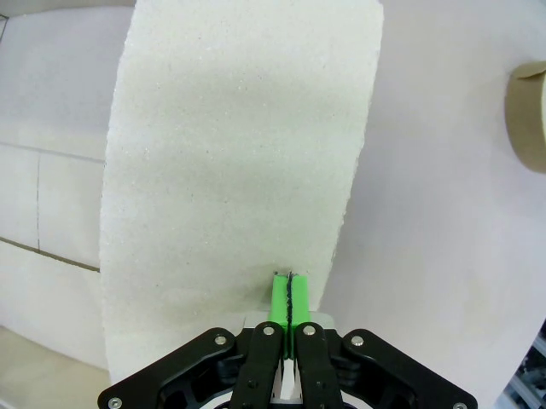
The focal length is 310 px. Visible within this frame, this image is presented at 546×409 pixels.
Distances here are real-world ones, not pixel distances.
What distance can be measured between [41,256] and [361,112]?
0.29m

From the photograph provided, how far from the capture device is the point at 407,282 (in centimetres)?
25.0

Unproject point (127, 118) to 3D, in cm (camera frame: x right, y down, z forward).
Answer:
(-5.8, -3.7, 11.0)

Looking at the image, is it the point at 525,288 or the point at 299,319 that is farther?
the point at 525,288

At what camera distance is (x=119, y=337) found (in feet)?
0.45

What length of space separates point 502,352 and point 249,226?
378 millimetres

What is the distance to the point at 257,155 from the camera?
0.12m

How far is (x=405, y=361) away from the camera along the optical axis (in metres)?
0.09

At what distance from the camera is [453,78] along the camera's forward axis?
0.688 ft

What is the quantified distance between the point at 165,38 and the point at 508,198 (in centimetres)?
30.4

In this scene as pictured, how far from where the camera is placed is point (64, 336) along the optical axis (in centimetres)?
25.0

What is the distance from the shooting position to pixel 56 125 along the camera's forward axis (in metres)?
0.20

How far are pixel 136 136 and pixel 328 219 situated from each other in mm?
89

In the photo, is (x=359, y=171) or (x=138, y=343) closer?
(x=138, y=343)

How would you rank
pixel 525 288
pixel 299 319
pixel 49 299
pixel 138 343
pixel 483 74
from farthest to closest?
1. pixel 525 288
2. pixel 49 299
3. pixel 483 74
4. pixel 138 343
5. pixel 299 319

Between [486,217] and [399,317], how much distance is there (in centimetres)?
12.4

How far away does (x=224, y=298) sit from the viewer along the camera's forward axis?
0.460ft

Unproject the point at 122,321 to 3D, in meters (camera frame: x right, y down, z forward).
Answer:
(-0.075, 0.054, 0.135)

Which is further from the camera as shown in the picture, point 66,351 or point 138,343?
point 66,351

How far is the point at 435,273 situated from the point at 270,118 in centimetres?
21.7

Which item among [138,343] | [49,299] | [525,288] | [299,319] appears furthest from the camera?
[525,288]

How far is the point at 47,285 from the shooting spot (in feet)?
0.77

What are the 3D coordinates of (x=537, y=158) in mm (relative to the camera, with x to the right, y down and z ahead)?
(235, -48, 200)
